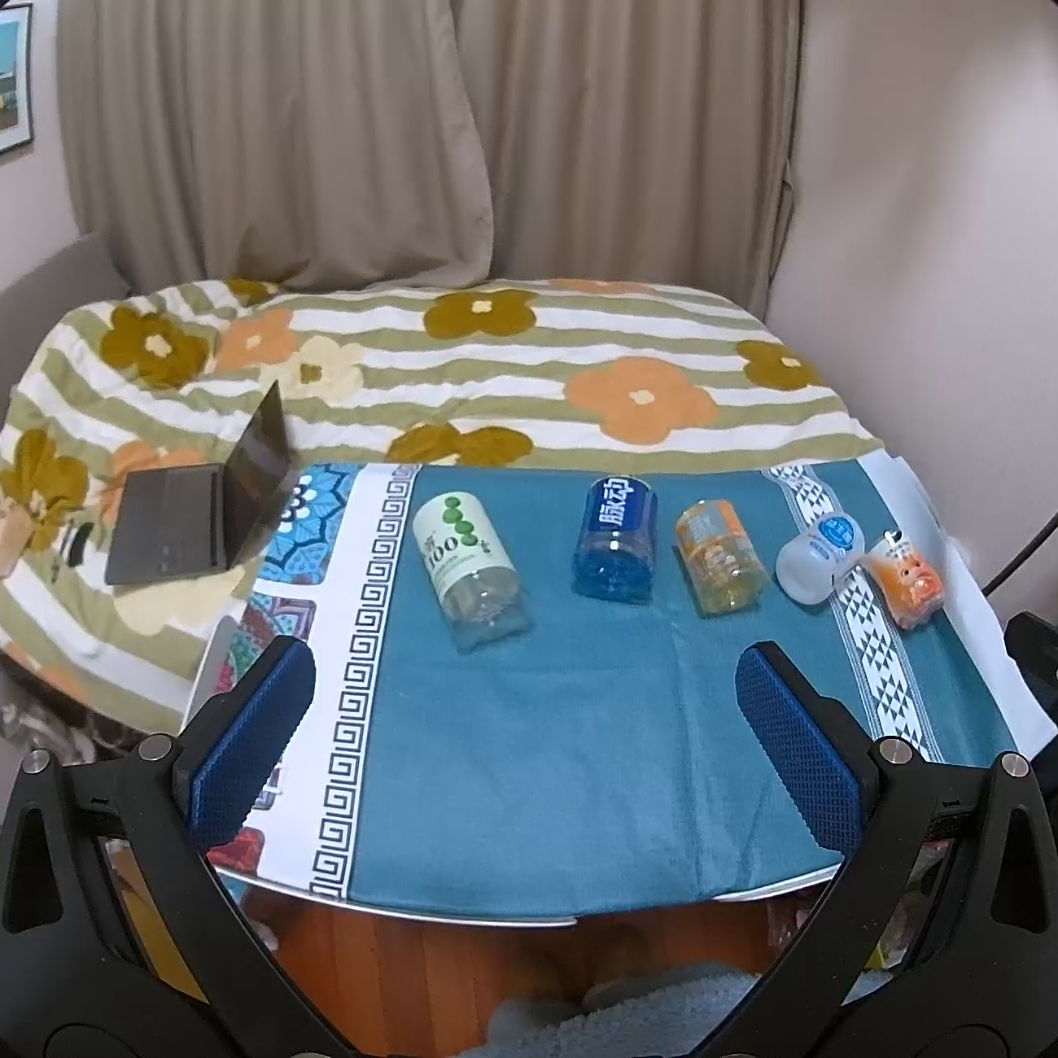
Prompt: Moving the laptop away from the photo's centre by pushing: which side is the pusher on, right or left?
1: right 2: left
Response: 1: right

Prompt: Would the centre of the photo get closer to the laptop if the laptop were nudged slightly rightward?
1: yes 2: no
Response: 1: yes

